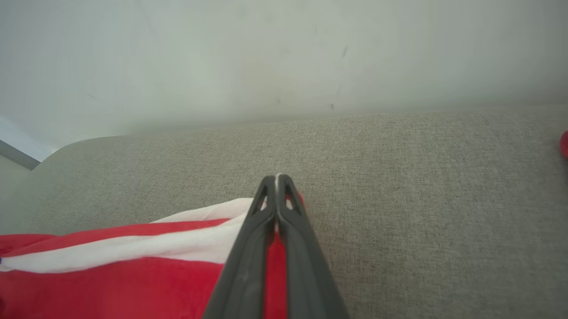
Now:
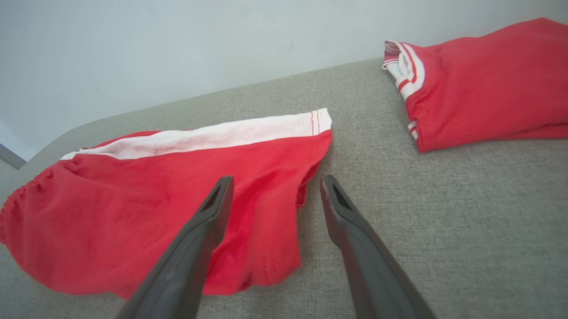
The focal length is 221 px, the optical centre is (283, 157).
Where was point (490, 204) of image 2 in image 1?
out of view
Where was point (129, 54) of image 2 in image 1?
[70, 48]
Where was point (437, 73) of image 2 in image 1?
out of view
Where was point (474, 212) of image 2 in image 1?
out of view
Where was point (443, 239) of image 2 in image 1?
out of view
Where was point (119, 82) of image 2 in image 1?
[67, 82]
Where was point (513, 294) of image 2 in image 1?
out of view
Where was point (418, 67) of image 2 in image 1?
out of view
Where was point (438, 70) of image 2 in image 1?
out of view
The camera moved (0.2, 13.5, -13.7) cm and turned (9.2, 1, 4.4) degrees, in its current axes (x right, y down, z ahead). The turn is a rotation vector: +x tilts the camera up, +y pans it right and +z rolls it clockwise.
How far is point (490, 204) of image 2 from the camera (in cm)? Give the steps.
Match in image 1: out of view, so can't triangulate
Depth by eye ≈ 11.7 cm
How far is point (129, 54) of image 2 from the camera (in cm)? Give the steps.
Match in image 1: (70, 48)
Lens distortion: too large to triangulate
Depth by eye ≈ 45.7 cm
